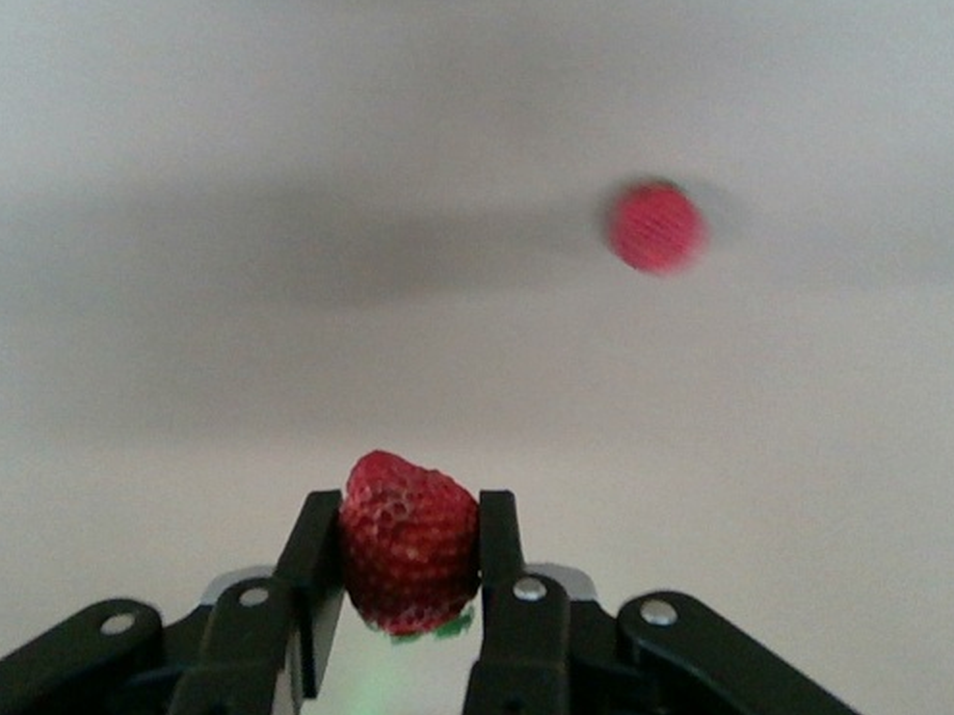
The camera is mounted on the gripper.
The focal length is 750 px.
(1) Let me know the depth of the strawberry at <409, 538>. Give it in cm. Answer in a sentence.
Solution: The depth of the strawberry at <409, 538> is 13.6 cm.
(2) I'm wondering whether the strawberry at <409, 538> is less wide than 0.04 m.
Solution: Yes
